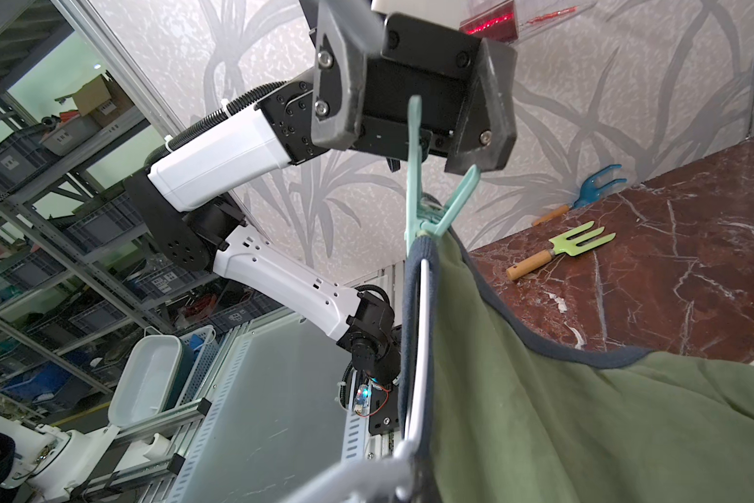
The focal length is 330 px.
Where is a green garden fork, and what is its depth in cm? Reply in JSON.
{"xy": [567, 244], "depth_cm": 59.5}
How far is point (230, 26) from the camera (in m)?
0.554
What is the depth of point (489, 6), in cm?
53.8
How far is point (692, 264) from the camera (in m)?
0.471
